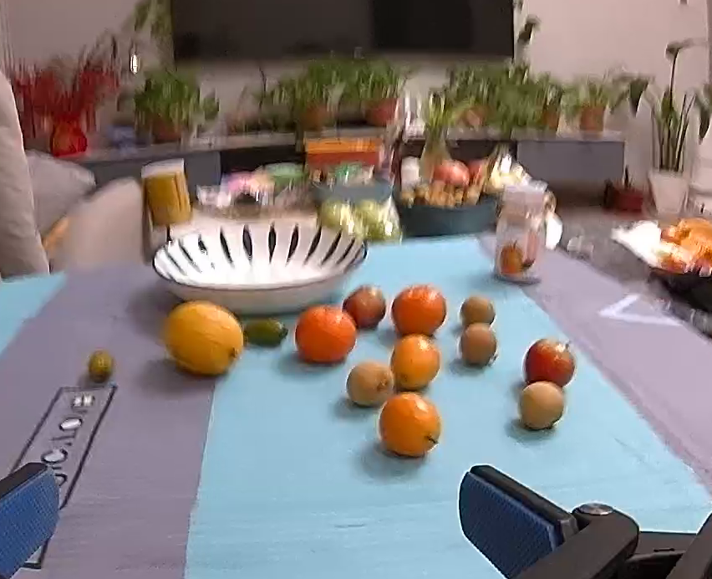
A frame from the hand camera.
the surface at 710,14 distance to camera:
3.52 metres
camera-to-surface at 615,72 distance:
3.21 metres
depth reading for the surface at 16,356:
0.42 metres
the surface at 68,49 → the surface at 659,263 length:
2.45 metres
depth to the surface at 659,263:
1.18 metres
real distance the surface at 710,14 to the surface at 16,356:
4.59 metres
